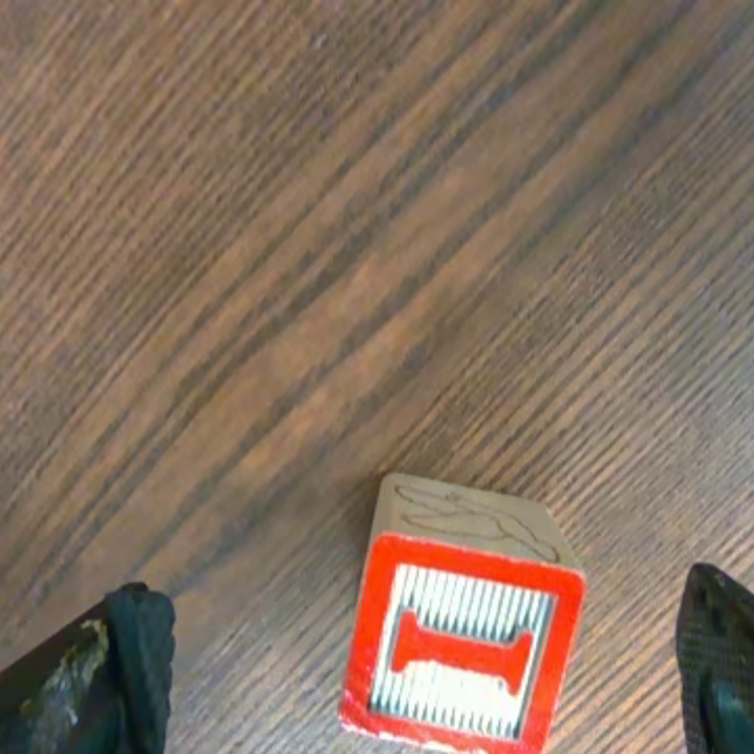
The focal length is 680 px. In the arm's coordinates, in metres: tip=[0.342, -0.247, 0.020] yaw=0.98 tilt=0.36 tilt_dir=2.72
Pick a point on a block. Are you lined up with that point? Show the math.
Block: at (472, 593)
Spot straight below the gripper: (394, 618)
Gap right in the picture: about 0.010 m
Gap up in the picture: about 0.004 m
Picture right, in the arm's axes = (cos(yaw), sin(yaw)) = (cos(0.98), sin(0.98)) = (0.557, 0.830)
Picture up, in the arm's axes = (-sin(yaw), cos(yaw)) = (-0.830, 0.557)
Move = gap right * picture right + gap up * picture up = 0.010 * (0.557, 0.830) + 0.004 * (-0.830, 0.557) = (0.002, 0.011) m
Target = tip + move = (0.342, -0.247) + (0.002, 0.011) = (0.344, -0.236) m
Length of the move = sqrt(0.002^2 + 0.011^2) = 0.011 m
Lined up (within 0.02 m)? 0.011 < 0.02, so yes
